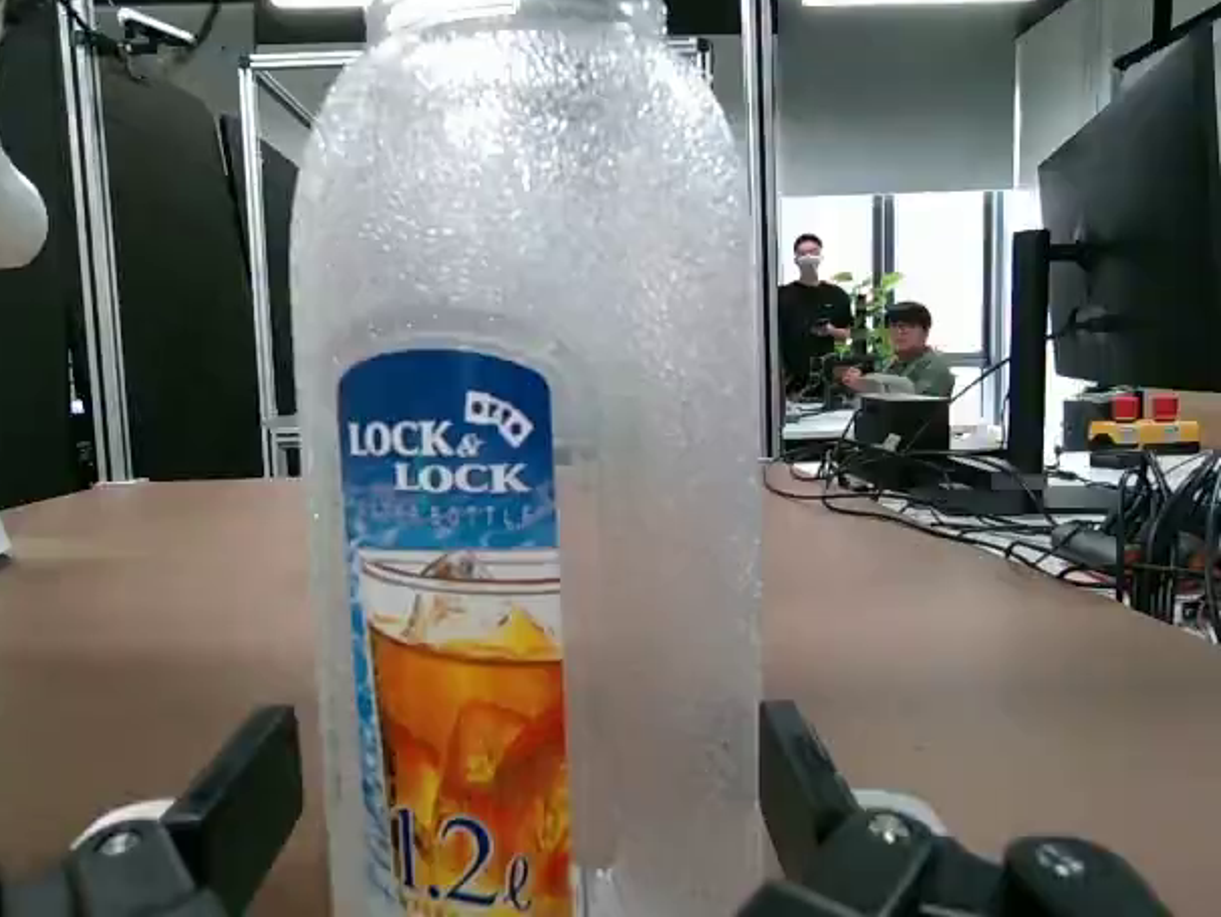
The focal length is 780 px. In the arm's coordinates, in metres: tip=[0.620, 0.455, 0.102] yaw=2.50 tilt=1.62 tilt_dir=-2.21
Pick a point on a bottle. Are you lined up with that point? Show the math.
Bottle: pixel (534, 351)
Spot straight below the gripper: below the picture
Gap right in the picture ≈ 0.004 m
Gap up in the picture ≈ -0.035 m (measured in the arm's xy plane; from this camera angle, the point appears above the landing spot)
Picture right, in the arm's axes = (cos(yaw), sin(yaw)) = (cos(2.50), sin(2.50)) = (-0.801, 0.598)
Picture up, in the arm's axes = (-sin(yaw), cos(yaw)) = (-0.598, -0.801)
Move = gap right × picture right + gap up × picture up = 0.004 × (-0.801, 0.598) + (-0.035) × (-0.598, -0.801) = (0.018, 0.030) m
New position = tip + move = (0.620, 0.455) + (0.018, 0.030) = (0.638, 0.485) m
Distance to move = √(0.018² + 0.030²) = 0.035 m
Lined up (within 0.02 m)? 0.035 ≥ 0.02, so no
